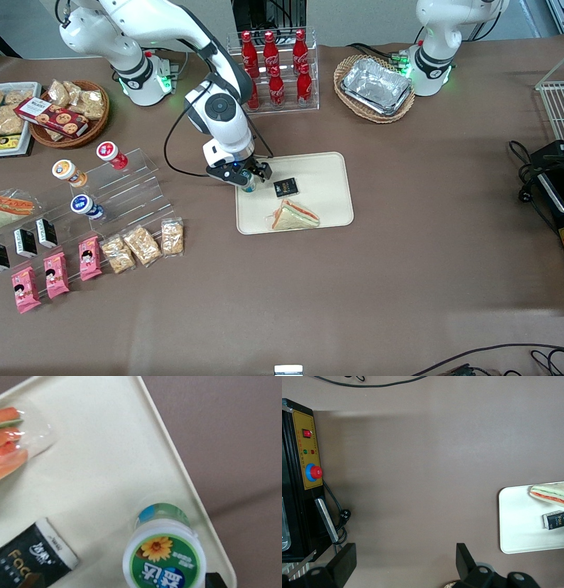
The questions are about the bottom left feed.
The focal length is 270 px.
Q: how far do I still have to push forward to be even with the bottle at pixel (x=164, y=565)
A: 2.2 centimetres
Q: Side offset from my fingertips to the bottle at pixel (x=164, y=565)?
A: 2.3 centimetres right
